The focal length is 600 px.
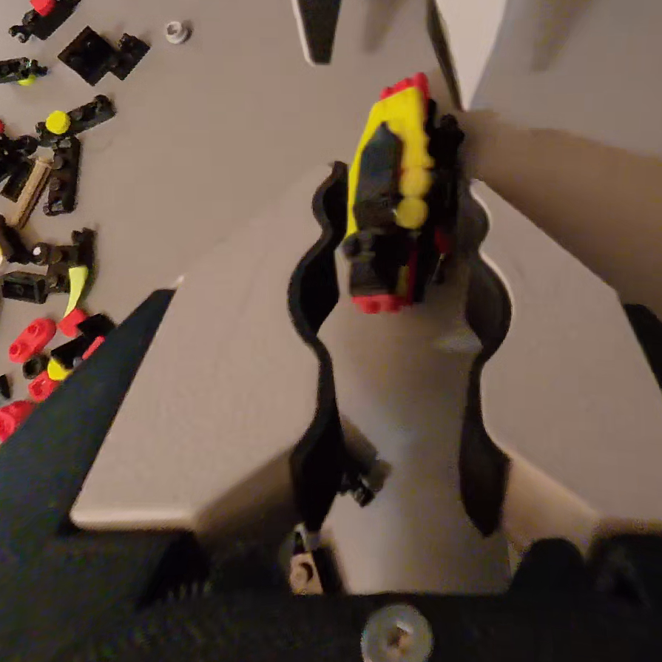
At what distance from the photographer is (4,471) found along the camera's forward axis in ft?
0.253

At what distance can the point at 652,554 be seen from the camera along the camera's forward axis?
0.202 feet

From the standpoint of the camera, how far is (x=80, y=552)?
0.225 ft

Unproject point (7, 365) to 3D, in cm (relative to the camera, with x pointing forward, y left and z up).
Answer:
(21.1, 10.1, -0.8)

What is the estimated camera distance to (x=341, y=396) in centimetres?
17.0

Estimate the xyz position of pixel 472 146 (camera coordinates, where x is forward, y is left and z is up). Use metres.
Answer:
(0.166, -0.043, 0.055)

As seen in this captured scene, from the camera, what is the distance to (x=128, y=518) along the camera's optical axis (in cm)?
7.1

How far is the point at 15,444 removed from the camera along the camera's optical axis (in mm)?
80

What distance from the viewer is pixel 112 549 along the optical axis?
69 millimetres

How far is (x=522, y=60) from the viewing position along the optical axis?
6.47 inches

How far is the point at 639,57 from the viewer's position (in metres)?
0.152

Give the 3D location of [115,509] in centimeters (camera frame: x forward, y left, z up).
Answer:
(7.2, 2.2, -1.8)
